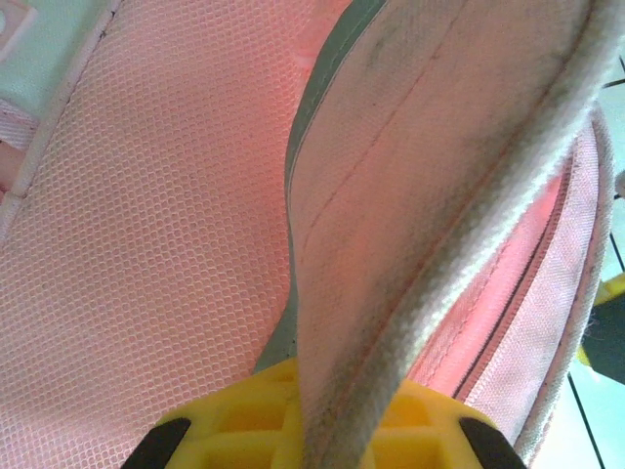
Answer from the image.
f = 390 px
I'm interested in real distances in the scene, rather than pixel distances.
What is the distance between the point at column 593, row 415 and the point at column 238, row 405, measured point to point?
about 341 mm

What is the distance between the point at column 376, row 411 and the point at column 19, row 412, measured point to point?
about 163 mm

What is the distance between the point at column 615, row 367 and the point at column 601, row 399, measured point to point?
about 106 mm

Work out how far the point at column 615, row 367 is from the camera's viewpoint.
about 225 mm

Depth to the point at column 553, row 439, please.
about 283 mm

which is nearer, the point at column 19, row 412 or the point at column 593, row 415
the point at column 19, row 412

Where along the depth axis is the point at column 601, row 399, counting from the camera?
about 302 mm

